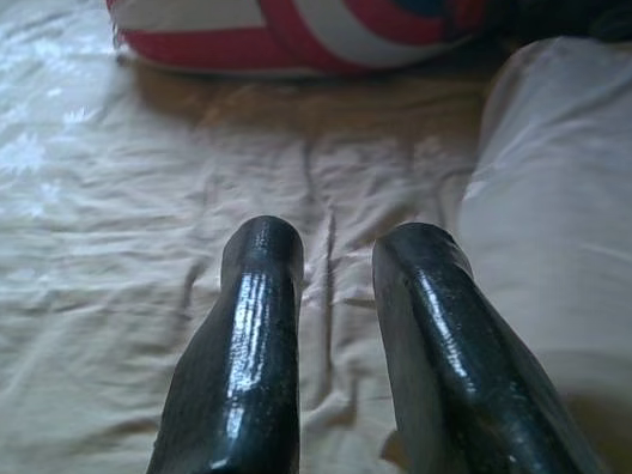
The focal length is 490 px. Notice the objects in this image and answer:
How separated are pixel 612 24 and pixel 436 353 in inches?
28.49

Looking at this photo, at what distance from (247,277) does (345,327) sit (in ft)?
1.253

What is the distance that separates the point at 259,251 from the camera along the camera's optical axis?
86 mm

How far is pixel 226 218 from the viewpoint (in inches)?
21.59

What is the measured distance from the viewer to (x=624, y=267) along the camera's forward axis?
35.9cm

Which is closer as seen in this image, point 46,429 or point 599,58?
point 46,429

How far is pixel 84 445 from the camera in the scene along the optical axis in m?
0.369

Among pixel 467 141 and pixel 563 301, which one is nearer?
pixel 563 301

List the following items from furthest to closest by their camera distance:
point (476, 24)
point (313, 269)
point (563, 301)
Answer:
point (476, 24)
point (313, 269)
point (563, 301)

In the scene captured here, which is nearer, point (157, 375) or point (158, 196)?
point (157, 375)

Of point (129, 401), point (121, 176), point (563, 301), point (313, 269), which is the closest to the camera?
point (563, 301)

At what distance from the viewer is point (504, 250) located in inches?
16.00

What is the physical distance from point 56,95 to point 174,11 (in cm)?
23.3

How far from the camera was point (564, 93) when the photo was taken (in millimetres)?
556

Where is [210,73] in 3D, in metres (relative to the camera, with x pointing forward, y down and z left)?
(0.752, -0.257, 0.167)

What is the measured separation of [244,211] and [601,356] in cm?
37.6

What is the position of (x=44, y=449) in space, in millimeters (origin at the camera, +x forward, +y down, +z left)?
(366, 161, 205)

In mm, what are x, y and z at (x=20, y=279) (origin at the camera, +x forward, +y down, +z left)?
(476, 43, 294)

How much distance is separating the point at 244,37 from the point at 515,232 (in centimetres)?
46.8

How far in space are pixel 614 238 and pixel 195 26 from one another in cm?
58.2

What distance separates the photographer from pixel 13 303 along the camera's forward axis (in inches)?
17.97

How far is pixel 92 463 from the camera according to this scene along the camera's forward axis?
0.361 m

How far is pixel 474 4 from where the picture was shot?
0.681m
